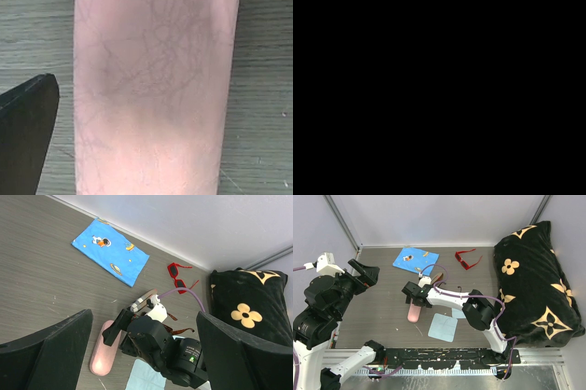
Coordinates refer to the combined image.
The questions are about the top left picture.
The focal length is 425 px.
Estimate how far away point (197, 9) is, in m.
0.15
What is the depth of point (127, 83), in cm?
15.5
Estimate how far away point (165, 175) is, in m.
0.16
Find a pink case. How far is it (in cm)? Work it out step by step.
Position in the image: (156, 150)
Edges: (75, 98), (226, 110)
Apparent size = sqrt((226 - 75)^2 + (110 - 98)^2) = 151 px
Actual size ≈ 5.8 cm
Depth = focal length * actual size / apparent size = 425 * 5.8 / 151 = 16.3 cm
